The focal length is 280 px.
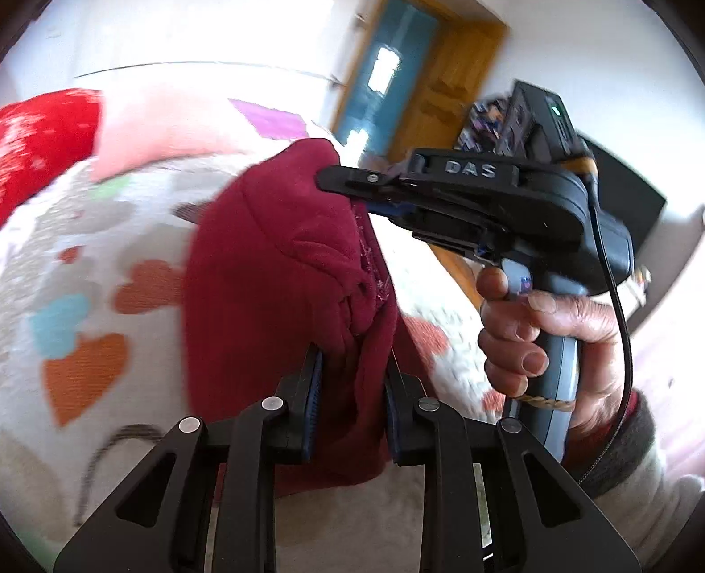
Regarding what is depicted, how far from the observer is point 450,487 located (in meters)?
0.04

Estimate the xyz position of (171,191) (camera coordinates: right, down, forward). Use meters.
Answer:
(-0.314, -0.167, 0.383)

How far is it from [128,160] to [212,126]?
7.79 inches

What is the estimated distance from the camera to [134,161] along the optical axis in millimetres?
367

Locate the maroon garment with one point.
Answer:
(272,273)

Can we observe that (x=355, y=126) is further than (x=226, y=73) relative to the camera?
Yes

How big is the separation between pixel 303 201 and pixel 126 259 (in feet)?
0.92

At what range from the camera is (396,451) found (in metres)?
0.06

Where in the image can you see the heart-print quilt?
[80, 309]

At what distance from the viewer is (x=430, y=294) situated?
1.308 ft

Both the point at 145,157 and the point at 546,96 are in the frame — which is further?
the point at 145,157

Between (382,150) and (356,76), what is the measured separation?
1094mm

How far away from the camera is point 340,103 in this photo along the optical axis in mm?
2348

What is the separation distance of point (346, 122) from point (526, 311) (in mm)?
3260

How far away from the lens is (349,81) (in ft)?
7.29

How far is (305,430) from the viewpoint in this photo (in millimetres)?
67

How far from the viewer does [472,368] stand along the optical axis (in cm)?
31.6

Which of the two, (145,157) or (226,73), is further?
(226,73)

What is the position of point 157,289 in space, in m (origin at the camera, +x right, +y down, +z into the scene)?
(-0.217, 0.003, 0.251)
